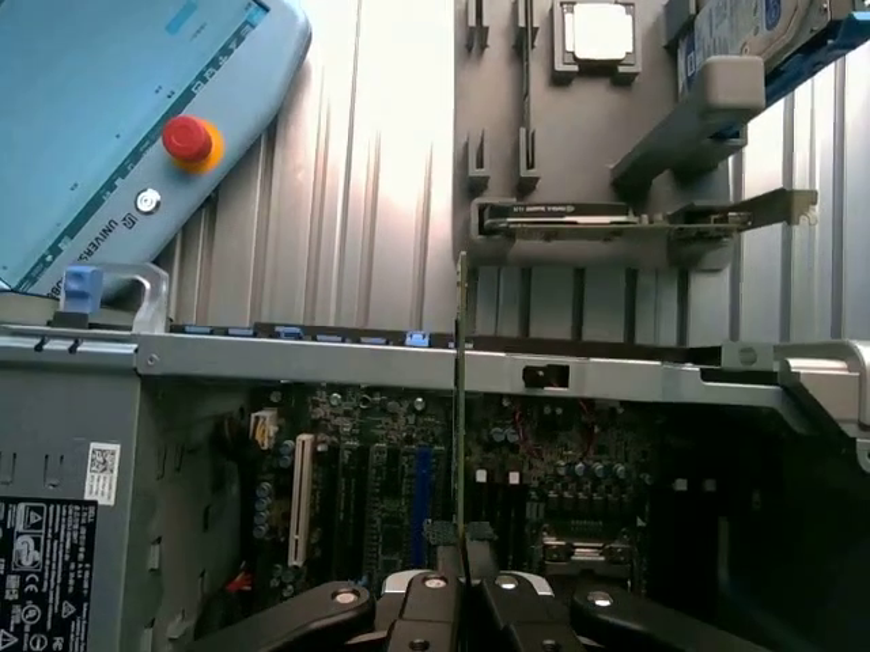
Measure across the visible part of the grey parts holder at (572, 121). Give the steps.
Actual span ~ 20.0 cm
Opposite edges: (456, 132), (744, 135)
Span in the image = sqrt((744 - 456)**2 + (135 - 132)**2) = 288 px
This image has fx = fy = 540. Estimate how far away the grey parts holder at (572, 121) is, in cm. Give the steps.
Distance = focal length * actual span / span in the image = 540 * 20.0 / 288 = 37.5 cm
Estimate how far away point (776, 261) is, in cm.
40.7
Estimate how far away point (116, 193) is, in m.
0.361
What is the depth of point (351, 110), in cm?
40.5
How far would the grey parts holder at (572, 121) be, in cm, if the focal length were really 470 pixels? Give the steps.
Distance = focal length * actual span / span in the image = 470 * 20.0 / 288 = 32.6 cm
